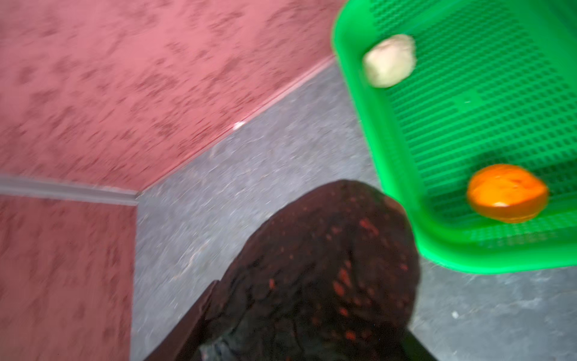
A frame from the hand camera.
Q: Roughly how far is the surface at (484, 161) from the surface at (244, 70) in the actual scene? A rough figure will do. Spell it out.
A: Four hundred twenty-four millimetres
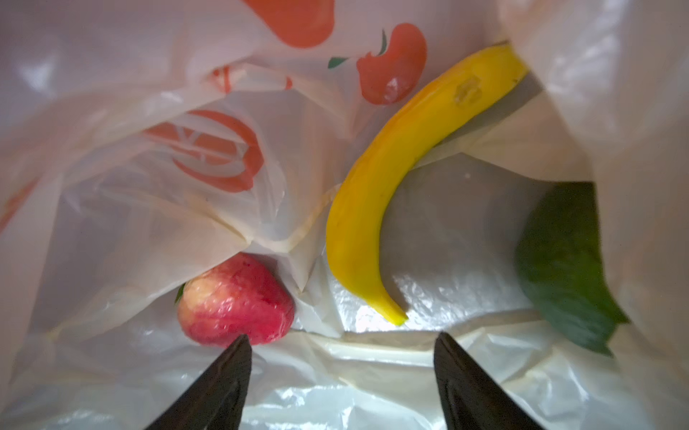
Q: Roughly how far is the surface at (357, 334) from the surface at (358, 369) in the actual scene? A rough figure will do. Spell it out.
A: Twenty-one millimetres
